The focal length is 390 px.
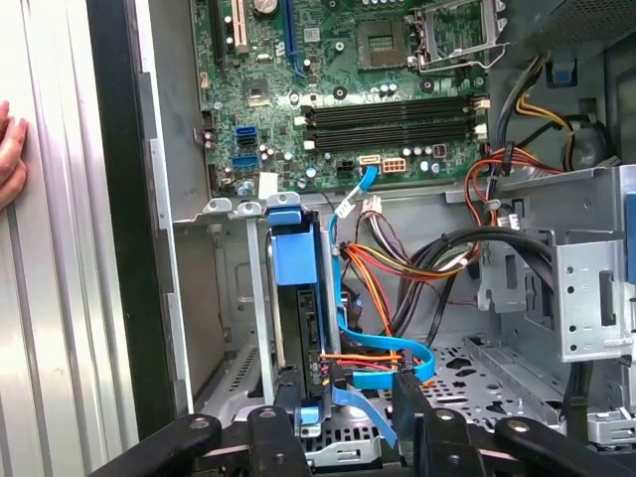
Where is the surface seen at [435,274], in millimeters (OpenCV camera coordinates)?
(87, 23, 292)

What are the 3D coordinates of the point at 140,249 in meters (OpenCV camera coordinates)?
(-0.087, 0.003, 0.192)

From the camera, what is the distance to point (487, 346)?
0.36m

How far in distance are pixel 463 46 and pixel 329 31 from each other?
117 mm

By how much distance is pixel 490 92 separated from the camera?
13.83 inches

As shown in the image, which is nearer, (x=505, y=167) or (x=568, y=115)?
(x=505, y=167)

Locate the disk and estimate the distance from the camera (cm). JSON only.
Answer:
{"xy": [298, 327], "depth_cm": 21.5}

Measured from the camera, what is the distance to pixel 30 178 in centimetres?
36.5

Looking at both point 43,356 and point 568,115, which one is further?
point 43,356

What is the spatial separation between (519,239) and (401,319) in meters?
0.10

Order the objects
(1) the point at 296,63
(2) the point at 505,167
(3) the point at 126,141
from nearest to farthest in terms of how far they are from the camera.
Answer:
(3) the point at 126,141, (2) the point at 505,167, (1) the point at 296,63

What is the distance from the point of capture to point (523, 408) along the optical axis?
0.24 m

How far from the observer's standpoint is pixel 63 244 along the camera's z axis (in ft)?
1.21

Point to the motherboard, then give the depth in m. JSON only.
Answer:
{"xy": [348, 88], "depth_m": 0.343}

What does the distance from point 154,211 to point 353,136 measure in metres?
0.20

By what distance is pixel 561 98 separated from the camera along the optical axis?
351 mm

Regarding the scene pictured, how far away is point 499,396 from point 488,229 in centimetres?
11.5

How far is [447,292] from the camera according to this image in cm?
36.1

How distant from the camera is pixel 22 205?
1.202ft
